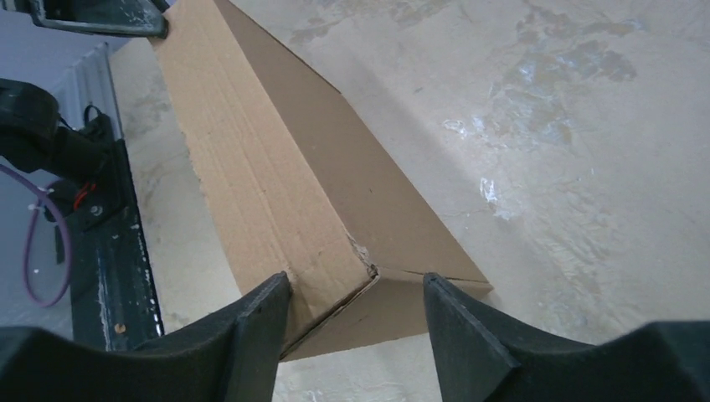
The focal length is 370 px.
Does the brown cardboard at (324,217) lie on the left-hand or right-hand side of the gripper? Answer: To center on the brown cardboard at (324,217), the arm must translate left.
